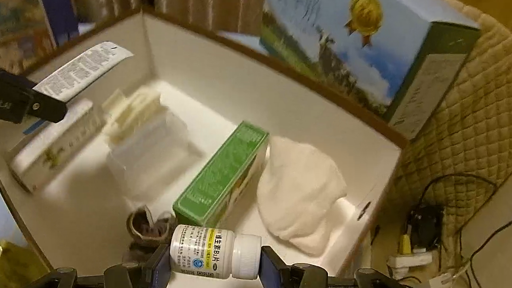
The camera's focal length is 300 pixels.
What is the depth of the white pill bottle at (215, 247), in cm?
14.1
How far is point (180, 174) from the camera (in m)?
0.323
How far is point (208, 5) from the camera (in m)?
1.264
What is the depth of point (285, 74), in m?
0.253
